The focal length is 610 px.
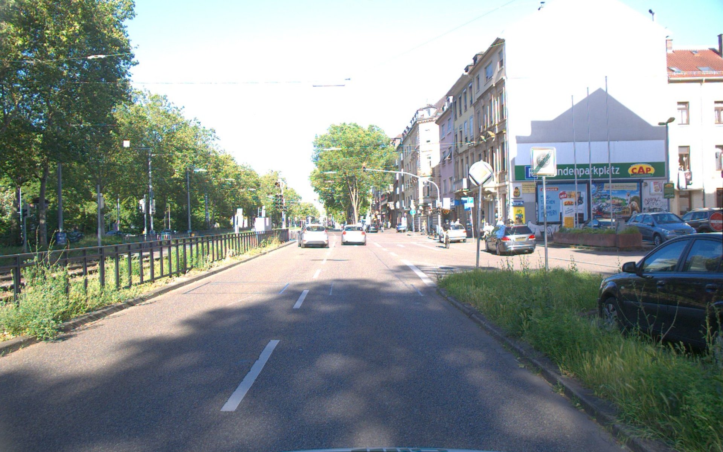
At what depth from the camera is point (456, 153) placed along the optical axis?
2471 inches

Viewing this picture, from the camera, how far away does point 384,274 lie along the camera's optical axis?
18.1 m

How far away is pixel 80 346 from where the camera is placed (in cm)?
740

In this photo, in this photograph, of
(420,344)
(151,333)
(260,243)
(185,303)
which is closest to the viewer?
(420,344)

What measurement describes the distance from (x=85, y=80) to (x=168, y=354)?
35611 millimetres

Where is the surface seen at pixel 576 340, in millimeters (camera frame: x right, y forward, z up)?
(2061, 5995, -1108)

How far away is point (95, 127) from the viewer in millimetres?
45281

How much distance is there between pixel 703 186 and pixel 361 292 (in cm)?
4579

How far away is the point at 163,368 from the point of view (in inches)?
249

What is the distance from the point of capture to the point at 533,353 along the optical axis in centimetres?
668

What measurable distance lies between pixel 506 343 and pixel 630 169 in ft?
133

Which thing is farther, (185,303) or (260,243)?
(260,243)

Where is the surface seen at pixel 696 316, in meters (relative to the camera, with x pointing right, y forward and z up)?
(3.71, 6.86, -1.01)

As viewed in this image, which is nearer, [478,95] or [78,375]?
[78,375]

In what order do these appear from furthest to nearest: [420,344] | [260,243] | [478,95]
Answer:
[478,95], [260,243], [420,344]

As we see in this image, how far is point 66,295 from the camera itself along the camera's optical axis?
29.0 ft

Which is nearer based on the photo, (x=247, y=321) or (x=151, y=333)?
(x=151, y=333)

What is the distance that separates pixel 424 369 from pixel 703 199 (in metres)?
50.9

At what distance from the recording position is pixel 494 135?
4675 centimetres

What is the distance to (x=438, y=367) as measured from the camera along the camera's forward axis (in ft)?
21.3

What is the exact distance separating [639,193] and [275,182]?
87.5 feet

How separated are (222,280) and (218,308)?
5445 millimetres

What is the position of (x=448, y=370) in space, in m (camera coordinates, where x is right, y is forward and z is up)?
(0.84, 6.33, -1.46)
